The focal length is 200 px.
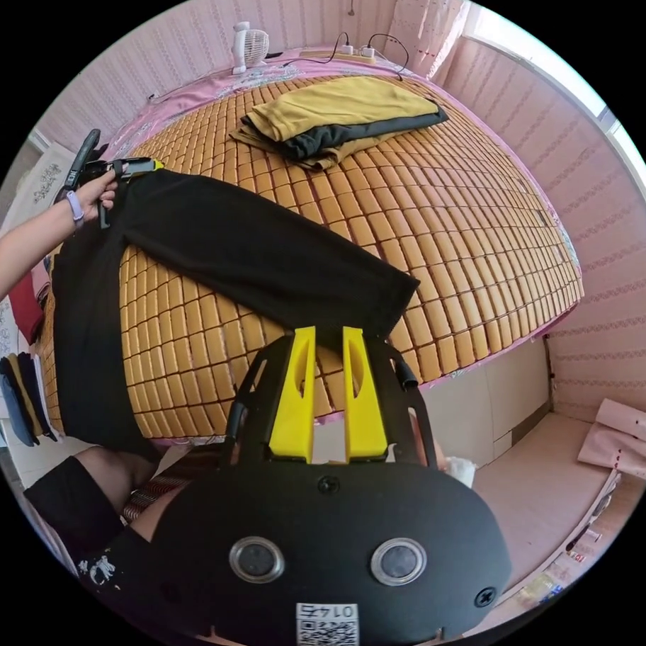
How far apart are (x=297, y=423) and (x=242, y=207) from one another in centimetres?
23.6

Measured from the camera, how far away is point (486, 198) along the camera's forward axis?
197 millimetres

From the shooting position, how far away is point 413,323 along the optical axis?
174mm

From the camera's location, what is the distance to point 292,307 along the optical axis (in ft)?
0.60

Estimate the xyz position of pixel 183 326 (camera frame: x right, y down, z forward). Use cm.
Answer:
(-15.3, 0.4, 18.9)

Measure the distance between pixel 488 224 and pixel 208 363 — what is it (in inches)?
14.87

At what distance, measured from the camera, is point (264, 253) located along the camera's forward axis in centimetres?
19.2

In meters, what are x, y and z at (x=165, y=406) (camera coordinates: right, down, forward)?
(-0.186, 0.096, 0.178)

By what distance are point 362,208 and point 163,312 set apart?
0.26m

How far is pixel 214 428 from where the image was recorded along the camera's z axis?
0.573 feet

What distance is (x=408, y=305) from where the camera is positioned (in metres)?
0.18

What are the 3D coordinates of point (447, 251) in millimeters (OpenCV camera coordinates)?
(135, -79, 183)

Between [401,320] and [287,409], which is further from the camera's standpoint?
[401,320]

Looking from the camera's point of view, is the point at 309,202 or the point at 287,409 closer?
the point at 287,409

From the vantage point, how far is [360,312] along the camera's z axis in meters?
0.18

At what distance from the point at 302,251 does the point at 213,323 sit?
11.6 centimetres

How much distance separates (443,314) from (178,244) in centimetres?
31.4

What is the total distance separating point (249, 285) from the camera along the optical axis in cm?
18.8

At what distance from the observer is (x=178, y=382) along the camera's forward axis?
0.18 m

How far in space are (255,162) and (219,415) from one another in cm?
31.9

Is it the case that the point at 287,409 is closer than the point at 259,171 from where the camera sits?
Yes
